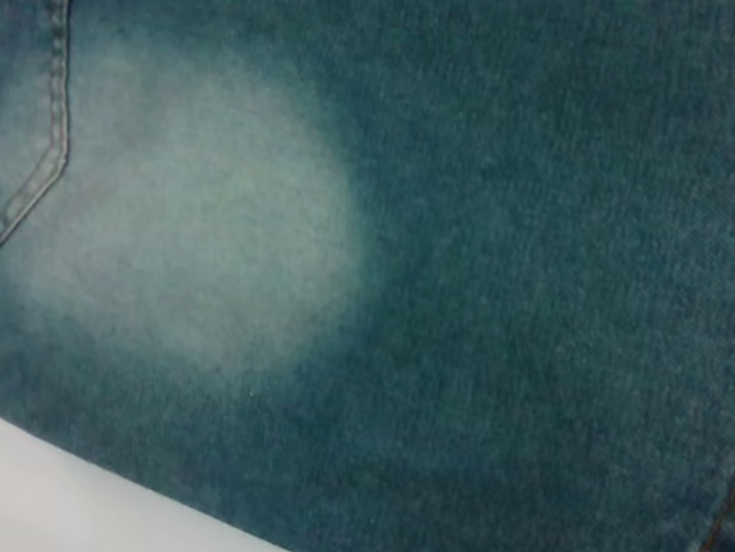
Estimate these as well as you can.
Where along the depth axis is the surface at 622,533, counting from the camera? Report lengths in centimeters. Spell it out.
Twenty centimetres.

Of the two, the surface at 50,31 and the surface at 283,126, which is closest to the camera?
The surface at 283,126.

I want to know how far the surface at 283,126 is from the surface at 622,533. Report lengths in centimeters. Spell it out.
Fourteen centimetres.

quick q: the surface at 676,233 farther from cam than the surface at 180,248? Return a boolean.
False

